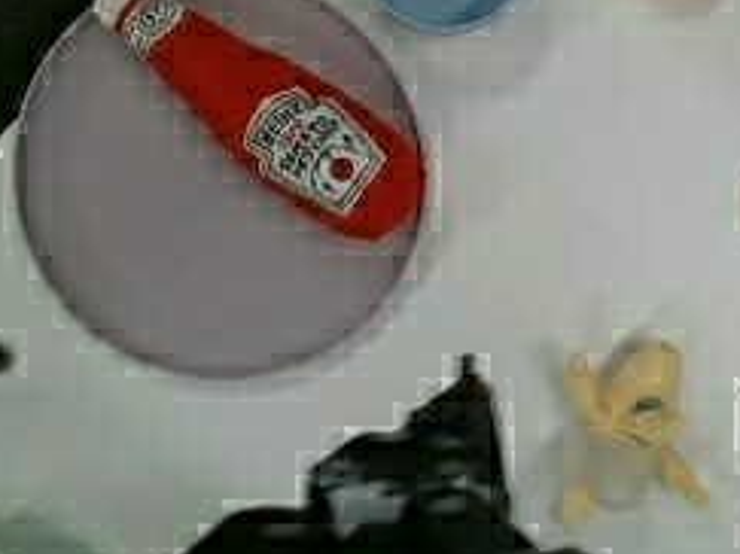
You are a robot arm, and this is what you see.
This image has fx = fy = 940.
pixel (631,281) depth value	58.5 cm.
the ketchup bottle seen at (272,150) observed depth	54.6 cm.
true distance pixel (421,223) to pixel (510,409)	13.0 cm.
